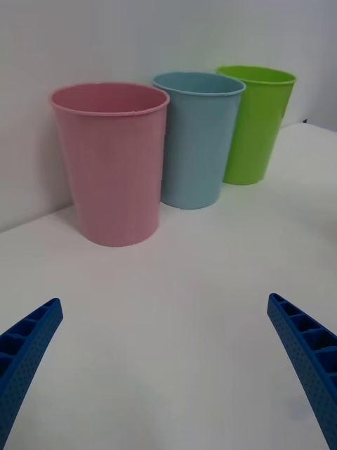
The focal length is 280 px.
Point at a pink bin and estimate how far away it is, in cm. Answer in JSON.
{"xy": [112, 149], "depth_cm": 35.7}
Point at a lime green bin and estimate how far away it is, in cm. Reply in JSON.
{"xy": [261, 111], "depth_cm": 53.7}
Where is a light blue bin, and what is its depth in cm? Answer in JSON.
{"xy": [201, 119], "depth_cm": 44.7}
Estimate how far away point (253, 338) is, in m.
0.34
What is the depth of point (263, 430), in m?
0.26
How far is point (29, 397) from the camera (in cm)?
28.1
